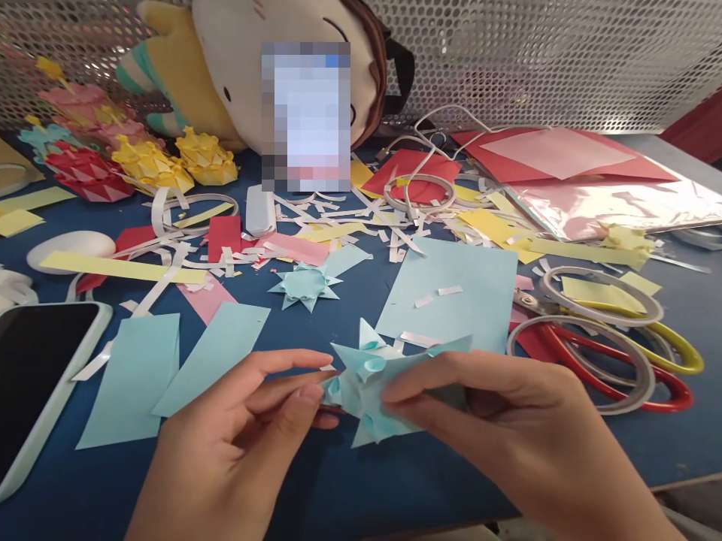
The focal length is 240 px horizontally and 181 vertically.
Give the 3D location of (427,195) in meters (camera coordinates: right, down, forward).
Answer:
(0.086, -0.129, 0.312)

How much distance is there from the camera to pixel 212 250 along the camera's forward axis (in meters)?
0.236

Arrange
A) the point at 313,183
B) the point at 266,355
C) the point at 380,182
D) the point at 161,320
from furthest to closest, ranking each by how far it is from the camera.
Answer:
the point at 380,182 → the point at 313,183 → the point at 161,320 → the point at 266,355

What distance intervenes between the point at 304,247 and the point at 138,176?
20.8cm

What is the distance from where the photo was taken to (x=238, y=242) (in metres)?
0.244

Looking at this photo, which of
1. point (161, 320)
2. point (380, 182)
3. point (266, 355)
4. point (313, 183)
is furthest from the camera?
point (380, 182)

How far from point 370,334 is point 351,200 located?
0.231m

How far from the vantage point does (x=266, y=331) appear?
0.193 m

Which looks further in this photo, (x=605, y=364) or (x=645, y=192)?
(x=645, y=192)

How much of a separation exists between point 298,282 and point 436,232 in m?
0.175

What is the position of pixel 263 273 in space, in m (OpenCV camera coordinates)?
(-0.095, 0.004, 0.227)

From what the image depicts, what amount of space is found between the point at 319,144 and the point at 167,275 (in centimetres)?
24.9

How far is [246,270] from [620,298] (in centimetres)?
36.9

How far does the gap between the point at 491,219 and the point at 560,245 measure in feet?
0.263

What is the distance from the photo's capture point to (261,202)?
0.262m

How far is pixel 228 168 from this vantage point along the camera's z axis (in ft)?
0.947

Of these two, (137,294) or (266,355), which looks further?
(137,294)

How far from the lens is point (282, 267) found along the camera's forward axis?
0.232 meters

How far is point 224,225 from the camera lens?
0.252m

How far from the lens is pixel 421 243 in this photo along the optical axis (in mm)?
265

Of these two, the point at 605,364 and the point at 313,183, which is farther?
the point at 313,183

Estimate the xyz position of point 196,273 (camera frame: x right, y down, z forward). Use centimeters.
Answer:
(-15.7, 0.4, 22.0)

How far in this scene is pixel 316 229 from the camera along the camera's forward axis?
0.867 ft
